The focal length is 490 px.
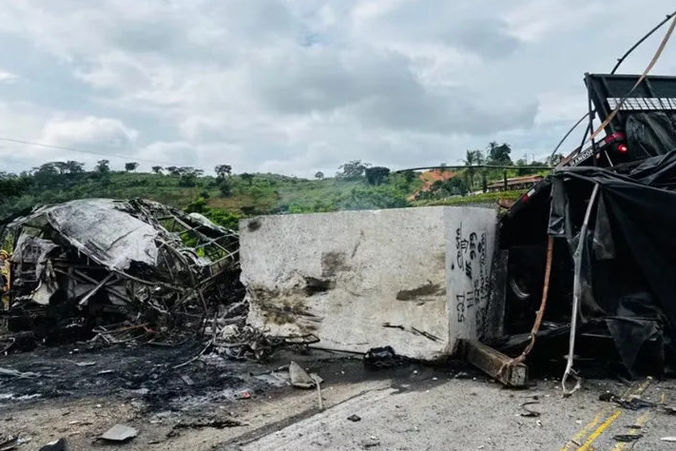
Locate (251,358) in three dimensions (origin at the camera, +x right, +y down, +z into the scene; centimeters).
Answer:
(-121, 186, 694)

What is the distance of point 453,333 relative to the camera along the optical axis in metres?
6.14

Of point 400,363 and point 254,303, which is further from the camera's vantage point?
point 254,303

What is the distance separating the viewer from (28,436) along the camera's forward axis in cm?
448

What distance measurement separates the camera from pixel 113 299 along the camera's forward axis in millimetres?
10454

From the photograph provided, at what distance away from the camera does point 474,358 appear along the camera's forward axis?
582cm

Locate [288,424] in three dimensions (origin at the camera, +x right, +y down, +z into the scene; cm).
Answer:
(-44, 179, 447)

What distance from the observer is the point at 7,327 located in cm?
1044

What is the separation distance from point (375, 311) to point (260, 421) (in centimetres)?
248

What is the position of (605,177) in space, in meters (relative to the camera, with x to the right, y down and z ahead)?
(3.01, -0.54, 5.53)

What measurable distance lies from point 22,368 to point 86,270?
386cm

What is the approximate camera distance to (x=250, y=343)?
7.23 meters

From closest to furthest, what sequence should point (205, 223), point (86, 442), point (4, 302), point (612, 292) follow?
point (86, 442), point (612, 292), point (4, 302), point (205, 223)

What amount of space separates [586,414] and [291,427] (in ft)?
8.57

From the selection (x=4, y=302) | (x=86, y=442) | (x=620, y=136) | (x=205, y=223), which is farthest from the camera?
(x=205, y=223)

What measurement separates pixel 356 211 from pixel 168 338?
440cm

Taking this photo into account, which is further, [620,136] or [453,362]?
[620,136]

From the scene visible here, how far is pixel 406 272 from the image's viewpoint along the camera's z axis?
6351mm

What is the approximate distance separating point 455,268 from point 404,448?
9.30 ft

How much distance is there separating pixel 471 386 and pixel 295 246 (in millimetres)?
3241

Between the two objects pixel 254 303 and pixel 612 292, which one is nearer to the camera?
pixel 612 292

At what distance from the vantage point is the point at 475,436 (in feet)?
13.2

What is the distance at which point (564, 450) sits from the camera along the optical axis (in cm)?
369
